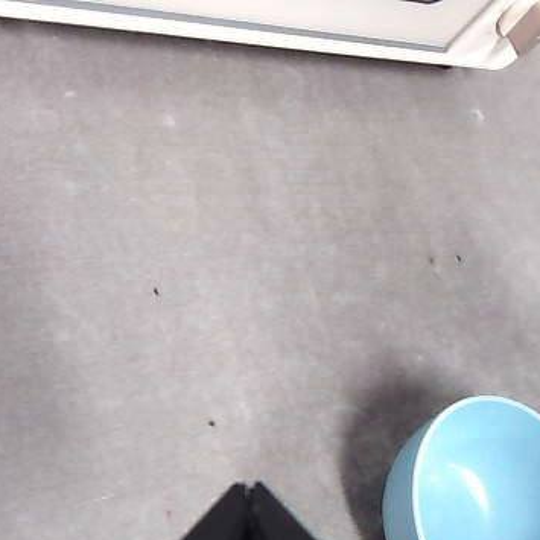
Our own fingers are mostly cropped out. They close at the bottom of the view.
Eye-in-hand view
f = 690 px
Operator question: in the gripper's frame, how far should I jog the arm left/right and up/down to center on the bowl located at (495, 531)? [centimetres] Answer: Right by 13.9 cm; down by 15.3 cm.
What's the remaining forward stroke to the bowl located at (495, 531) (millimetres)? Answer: 229 mm.
